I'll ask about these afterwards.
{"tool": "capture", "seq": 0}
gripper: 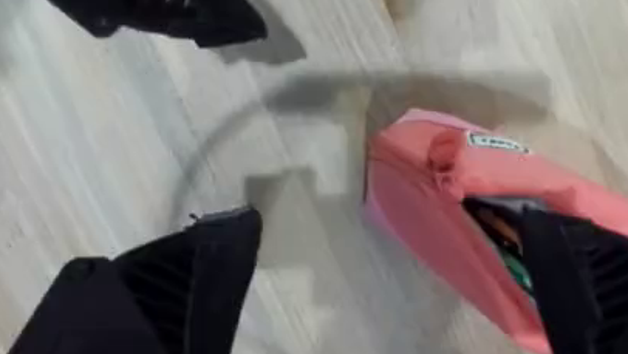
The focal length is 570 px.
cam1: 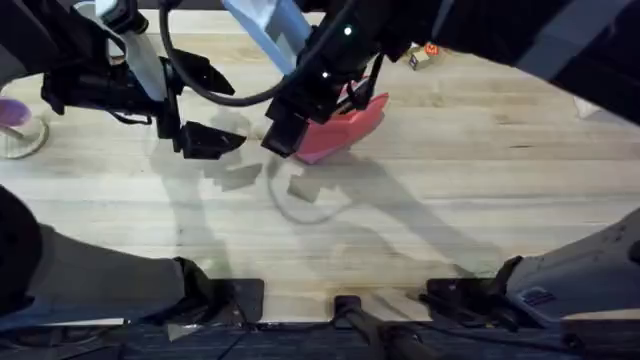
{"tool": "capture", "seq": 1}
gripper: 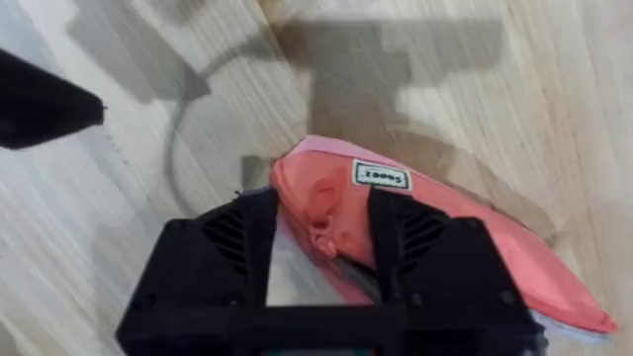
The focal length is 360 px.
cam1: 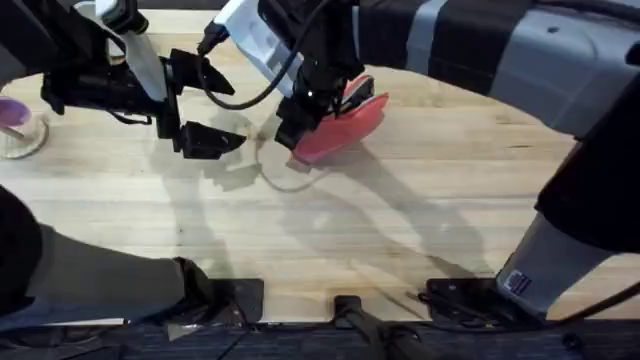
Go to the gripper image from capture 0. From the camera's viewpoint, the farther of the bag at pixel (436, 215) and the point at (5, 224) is the point at (5, 224).
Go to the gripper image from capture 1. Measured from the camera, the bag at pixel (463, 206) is 22.7 centimeters away.
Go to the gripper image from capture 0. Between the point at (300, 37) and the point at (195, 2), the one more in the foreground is the point at (195, 2).
